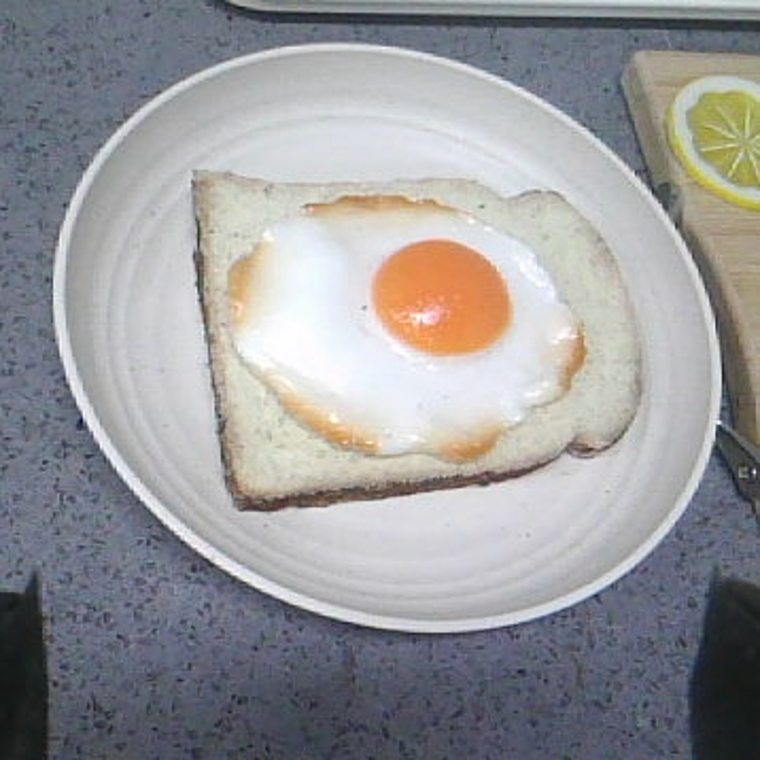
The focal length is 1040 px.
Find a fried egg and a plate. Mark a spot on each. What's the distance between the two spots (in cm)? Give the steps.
Fried egg: pixel (410, 330), depth ≈ 30.2 cm
Plate: pixel (508, 553), depth ≈ 29.8 cm
Gap across the image ≈ 7.0 cm
Depth gap = 30.2 − 29.8 = 0.4 cm
Total distance = √(gap across the image² + depth gap²) = √(7.0² + 0.4²) = 7.0 cm
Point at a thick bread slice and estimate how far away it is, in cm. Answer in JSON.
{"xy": [277, 463], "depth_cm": 28.4}
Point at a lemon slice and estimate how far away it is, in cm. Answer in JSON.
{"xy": [739, 139], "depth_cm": 38.4}
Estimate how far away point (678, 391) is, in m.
0.326
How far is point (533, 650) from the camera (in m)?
0.293
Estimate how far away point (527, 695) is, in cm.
28.7
